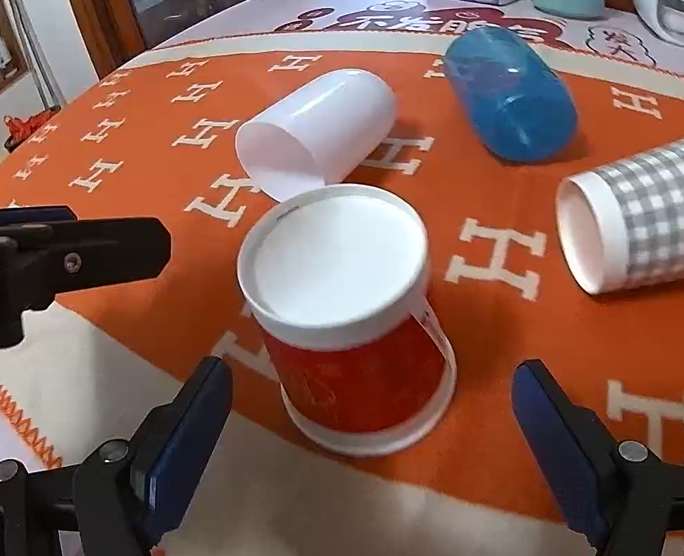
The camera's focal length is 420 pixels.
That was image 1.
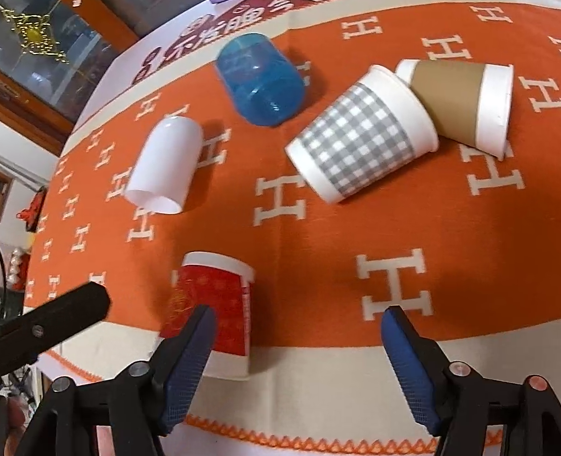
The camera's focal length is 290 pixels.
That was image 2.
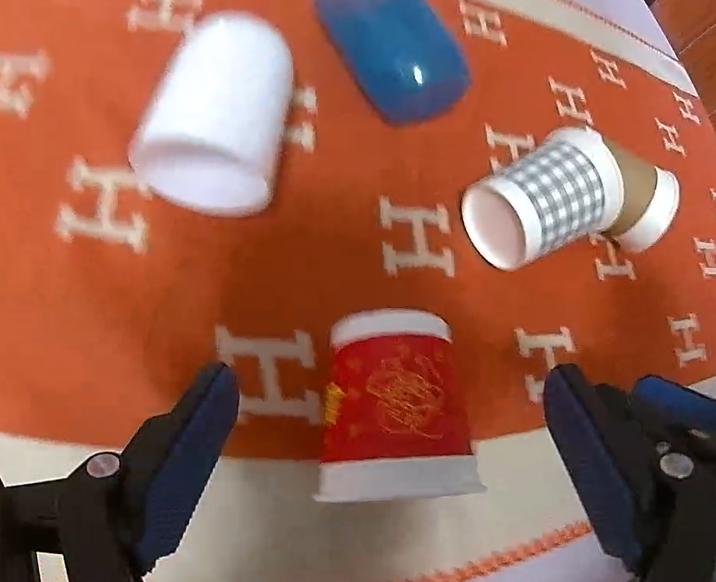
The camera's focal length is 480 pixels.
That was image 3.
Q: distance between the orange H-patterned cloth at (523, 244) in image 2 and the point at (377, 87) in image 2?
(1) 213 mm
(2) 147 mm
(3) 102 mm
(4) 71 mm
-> (2)
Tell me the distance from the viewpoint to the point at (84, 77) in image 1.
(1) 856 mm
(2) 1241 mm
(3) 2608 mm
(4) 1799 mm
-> (2)
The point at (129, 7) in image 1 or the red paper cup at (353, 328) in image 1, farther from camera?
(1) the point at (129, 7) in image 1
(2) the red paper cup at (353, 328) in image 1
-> (1)
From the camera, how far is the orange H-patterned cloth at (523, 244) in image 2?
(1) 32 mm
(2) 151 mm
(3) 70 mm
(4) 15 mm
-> (2)
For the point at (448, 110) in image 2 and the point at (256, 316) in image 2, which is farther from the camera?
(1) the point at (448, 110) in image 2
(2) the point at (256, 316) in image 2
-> (2)
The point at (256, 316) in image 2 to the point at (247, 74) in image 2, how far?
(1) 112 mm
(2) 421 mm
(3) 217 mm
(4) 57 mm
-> (3)
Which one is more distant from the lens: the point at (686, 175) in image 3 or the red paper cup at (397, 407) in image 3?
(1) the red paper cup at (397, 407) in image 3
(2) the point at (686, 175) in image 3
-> (2)
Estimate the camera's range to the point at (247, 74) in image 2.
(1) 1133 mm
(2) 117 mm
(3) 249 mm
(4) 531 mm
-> (3)
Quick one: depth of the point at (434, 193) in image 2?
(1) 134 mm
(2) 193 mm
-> (2)
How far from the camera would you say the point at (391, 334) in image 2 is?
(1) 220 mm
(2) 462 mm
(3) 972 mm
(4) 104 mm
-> (4)
